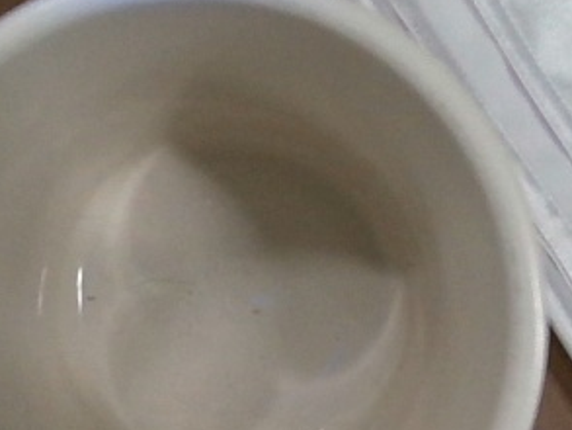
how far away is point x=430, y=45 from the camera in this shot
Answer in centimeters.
23.3
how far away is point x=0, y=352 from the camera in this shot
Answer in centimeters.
13.3
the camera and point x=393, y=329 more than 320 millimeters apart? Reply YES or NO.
NO
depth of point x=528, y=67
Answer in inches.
9.2
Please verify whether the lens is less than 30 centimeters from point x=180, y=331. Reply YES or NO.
YES
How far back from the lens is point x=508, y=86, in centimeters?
23.3
